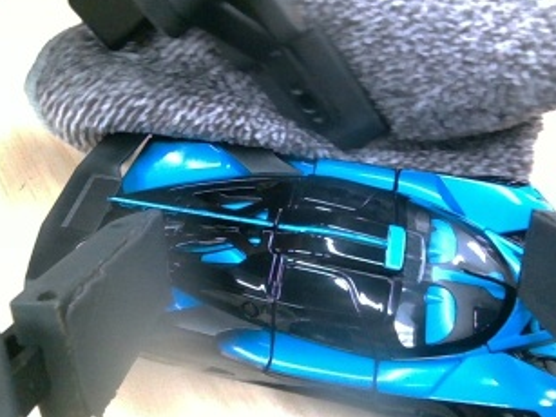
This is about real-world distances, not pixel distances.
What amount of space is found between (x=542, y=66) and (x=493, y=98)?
0.013 meters

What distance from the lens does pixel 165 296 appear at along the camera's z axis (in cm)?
9.4

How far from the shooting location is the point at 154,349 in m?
0.097

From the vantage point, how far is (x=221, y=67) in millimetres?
112

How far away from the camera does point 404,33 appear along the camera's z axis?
9.8cm

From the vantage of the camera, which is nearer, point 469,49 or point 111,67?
point 469,49

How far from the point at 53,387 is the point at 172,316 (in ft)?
0.114

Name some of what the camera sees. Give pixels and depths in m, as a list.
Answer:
- cloth (469,62): 0.095 m

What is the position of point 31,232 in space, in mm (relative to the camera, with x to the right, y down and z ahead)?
(-87, 9, 146)

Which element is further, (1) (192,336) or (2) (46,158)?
(2) (46,158)

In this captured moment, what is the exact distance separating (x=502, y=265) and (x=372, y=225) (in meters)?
0.036

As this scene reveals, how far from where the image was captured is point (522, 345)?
0.289 feet

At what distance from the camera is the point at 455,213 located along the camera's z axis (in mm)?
106

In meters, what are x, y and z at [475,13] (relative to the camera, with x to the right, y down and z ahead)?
(0.048, -0.048, 0.092)

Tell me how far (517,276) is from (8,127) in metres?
0.200

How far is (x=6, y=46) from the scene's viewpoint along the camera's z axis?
0.685 ft

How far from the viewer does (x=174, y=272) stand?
0.335 feet

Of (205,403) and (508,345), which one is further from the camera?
(205,403)
